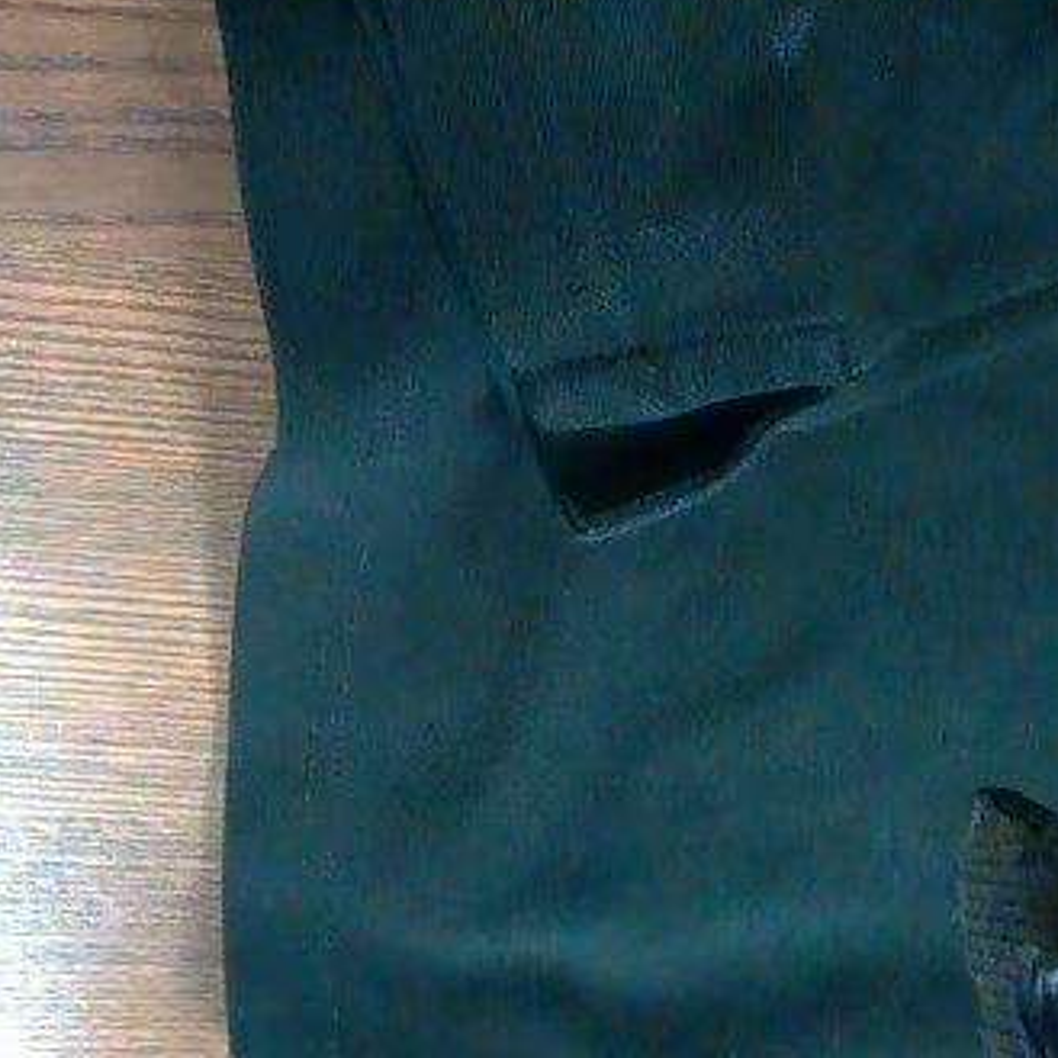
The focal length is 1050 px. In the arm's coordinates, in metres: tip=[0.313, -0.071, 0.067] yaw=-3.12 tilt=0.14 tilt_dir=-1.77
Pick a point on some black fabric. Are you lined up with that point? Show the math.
Black fabric: at (866, 249)
Going straight down, the gripper lands at: (439, 539)
Offset right in the picture ≈ 0.063 m
Offset up in the picture ≈ 0.048 m
Picture right, in the arm's axes = (cos(yaw), sin(yaw)) = (cos(-3.12), sin(-3.12)) = (-1.000, -0.022)
Picture up, in the arm's axes = (-sin(yaw), cos(yaw)) = (0.022, -1.000)
Move = offset right × picture right + offset up × picture up = 0.063 × (-1.000, -0.022) + 0.048 × (0.022, -1.000) = (-0.062, -0.049) m
Goal = tip + move = (0.313, -0.071) + (-0.062, -0.049) = (0.251, -0.120) m
Distance to move = √((-0.062)² + (-0.049)²) = 0.079 m
Lined up (within 0.02 m)? 0.079 ≥ 0.02, so no
